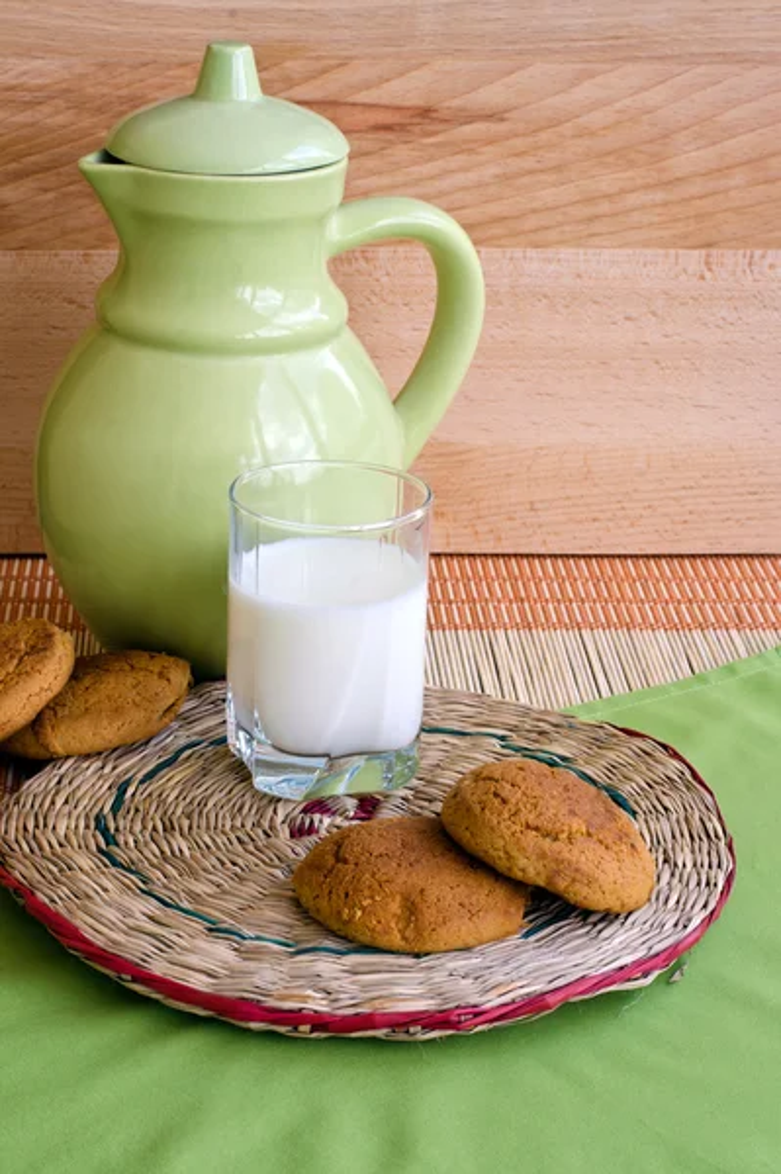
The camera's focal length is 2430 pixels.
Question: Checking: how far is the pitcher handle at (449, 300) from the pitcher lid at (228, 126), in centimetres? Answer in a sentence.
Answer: A string stretched from the pitcher handle at (449, 300) to the pitcher lid at (228, 126) would measure 14.1 centimetres.

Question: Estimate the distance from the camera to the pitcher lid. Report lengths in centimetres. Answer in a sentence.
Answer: The photo places the pitcher lid at a depth of 88.8 centimetres.

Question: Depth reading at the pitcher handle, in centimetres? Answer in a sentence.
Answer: The distance between the lens and the pitcher handle is 98.9 centimetres.

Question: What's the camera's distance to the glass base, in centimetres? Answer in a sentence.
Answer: Relative to the camera, the glass base sits at a depth of 87.8 centimetres.

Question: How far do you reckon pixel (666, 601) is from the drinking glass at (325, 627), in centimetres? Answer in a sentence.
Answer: The direct distance between pixel (666, 601) and the drinking glass at (325, 627) works out to 30.0 centimetres.

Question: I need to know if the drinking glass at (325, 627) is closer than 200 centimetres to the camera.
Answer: yep

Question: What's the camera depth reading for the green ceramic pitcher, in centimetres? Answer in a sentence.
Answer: The estimated depth of the green ceramic pitcher from the camera is 91.7 centimetres.

